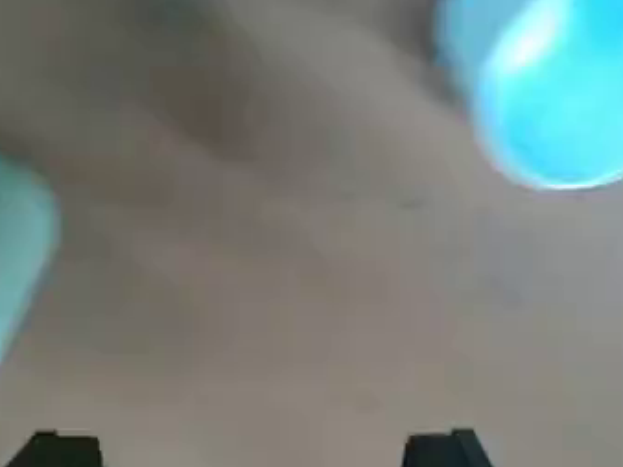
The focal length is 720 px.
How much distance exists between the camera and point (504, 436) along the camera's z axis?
1.497 ft

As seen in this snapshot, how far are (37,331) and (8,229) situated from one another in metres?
0.092

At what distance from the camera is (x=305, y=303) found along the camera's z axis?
37.1 centimetres

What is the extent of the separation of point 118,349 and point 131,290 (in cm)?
3.9

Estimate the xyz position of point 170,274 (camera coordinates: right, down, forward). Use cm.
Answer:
(-6.9, 2.0, 34.7)

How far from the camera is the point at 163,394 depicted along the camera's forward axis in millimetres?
389

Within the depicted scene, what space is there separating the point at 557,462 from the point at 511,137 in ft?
0.960

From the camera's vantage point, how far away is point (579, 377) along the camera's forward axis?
0.437m

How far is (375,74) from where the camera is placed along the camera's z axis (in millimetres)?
308

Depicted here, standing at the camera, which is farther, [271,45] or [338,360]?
[338,360]

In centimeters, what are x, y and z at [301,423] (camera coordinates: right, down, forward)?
(-0.6, 11.1, 42.0)

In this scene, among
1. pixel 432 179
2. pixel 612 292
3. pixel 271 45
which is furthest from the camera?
pixel 612 292

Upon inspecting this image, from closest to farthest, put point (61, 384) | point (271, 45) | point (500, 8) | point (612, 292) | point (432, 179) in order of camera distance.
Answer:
point (500, 8)
point (271, 45)
point (432, 179)
point (61, 384)
point (612, 292)

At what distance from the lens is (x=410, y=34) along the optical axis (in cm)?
30.1

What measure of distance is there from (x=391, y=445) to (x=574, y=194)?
0.626 feet

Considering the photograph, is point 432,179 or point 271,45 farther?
point 432,179

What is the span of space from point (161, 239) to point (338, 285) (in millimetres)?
93

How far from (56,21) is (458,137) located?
181 millimetres

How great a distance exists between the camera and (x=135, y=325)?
0.361m

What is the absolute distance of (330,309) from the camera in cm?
37.6

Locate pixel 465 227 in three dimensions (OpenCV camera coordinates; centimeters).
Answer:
(7.8, -0.3, 36.1)

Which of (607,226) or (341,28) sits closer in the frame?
(341,28)

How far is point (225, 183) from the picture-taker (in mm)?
325
